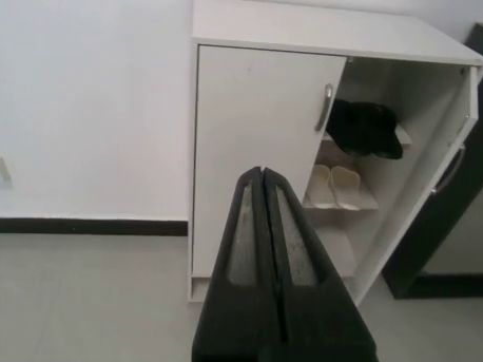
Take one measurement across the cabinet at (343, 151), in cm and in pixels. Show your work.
True size ≈ 50.6 cm
Edges: (191, 149), (454, 154)
Size in the image = √((454 − 191)² + (154 − 149)²) = 263 px
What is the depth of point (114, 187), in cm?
104.5
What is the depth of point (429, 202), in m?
0.94
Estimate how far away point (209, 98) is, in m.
0.57
